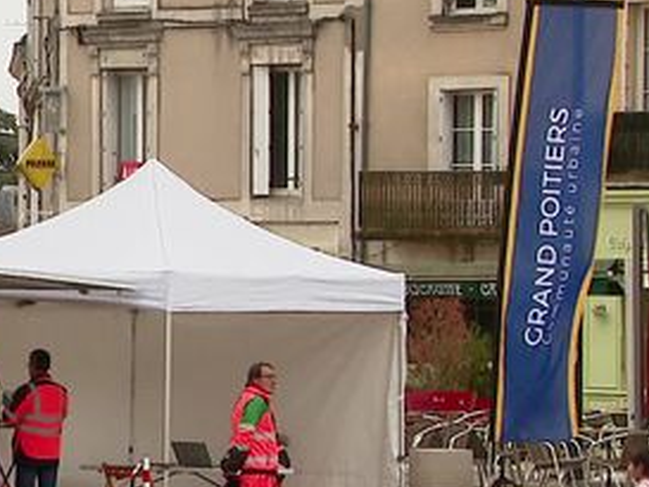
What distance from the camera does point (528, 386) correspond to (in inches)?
825

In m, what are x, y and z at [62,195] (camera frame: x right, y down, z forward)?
(-4.92, -0.90, 48.45)

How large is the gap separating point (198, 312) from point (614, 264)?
2320 centimetres

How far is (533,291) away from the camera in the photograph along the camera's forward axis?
2091 cm

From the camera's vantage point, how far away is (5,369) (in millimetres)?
21871

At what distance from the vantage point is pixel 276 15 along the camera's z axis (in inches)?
1848

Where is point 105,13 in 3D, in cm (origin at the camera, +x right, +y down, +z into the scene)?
(-406, -429, 4794)

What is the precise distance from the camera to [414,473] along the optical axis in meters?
28.6

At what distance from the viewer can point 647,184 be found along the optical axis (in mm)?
42358

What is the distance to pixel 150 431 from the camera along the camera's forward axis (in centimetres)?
2225

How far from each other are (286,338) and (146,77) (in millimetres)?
26635

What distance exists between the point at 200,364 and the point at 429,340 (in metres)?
15.6

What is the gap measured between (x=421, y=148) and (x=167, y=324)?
2677 cm

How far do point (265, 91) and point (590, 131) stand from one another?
26416mm

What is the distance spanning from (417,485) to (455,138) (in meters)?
18.6

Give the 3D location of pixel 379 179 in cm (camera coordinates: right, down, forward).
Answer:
(98, -115, 4629)

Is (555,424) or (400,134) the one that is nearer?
(555,424)

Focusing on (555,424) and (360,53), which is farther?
(360,53)

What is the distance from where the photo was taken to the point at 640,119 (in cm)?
4229

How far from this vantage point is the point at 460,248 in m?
46.1
